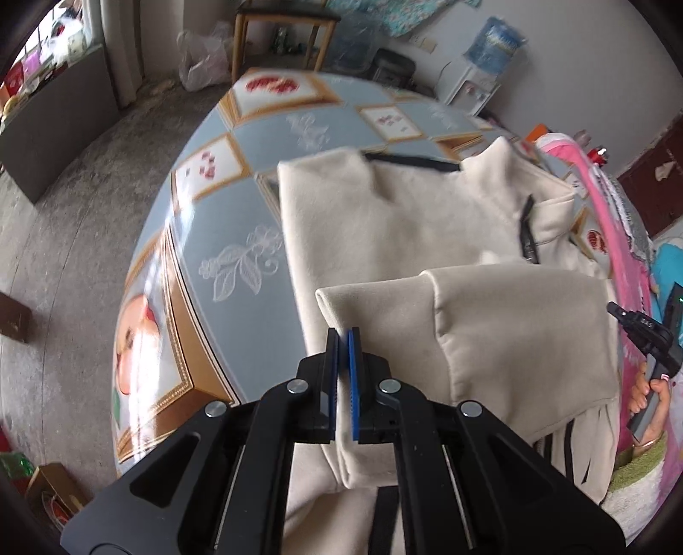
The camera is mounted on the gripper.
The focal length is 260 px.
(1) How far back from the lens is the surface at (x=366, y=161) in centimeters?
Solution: roughly 20.2 cm
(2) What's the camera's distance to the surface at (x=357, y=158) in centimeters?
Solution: roughly 19.5 cm
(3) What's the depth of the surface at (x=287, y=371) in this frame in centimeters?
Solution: roughly 13.9 cm
